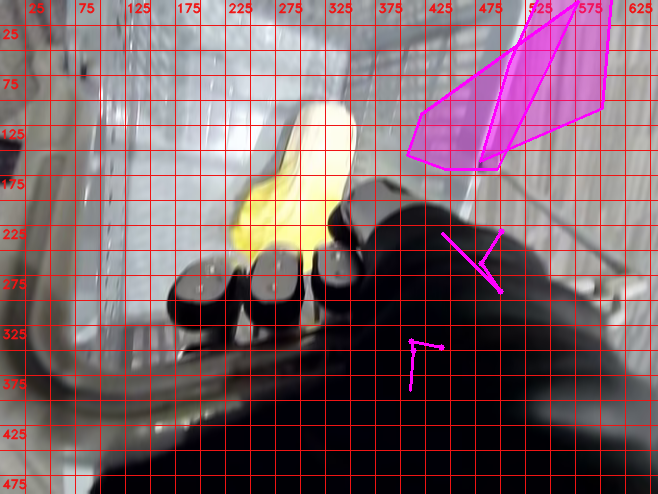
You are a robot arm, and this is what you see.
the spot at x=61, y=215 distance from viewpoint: 0.074 meters
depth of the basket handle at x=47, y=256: 0.066 meters
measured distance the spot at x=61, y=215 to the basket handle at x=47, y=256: 0.013 meters
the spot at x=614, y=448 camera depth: 0.039 meters
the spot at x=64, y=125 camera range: 0.092 meters
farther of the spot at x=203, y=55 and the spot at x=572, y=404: the spot at x=203, y=55
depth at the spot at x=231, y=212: 0.357 meters
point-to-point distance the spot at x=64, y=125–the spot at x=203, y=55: 0.266 meters
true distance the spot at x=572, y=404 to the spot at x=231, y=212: 0.351 meters
